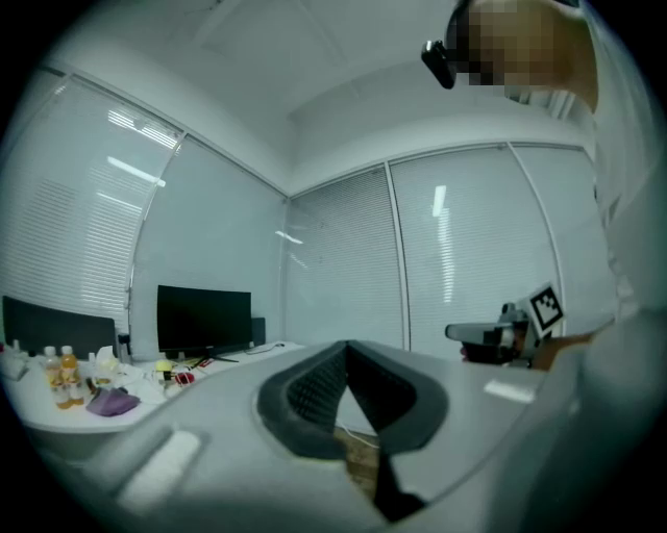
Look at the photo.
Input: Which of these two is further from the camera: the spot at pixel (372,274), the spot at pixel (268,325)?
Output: spot at pixel (268,325)
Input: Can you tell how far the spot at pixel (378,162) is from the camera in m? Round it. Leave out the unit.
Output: 1.3
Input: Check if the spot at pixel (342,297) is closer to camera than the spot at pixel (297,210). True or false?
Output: True.
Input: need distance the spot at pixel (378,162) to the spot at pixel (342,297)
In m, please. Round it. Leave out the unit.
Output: 1.2
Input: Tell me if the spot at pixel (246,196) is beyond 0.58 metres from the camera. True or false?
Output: True.
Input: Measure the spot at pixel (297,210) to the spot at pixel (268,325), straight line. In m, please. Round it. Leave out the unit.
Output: 1.2
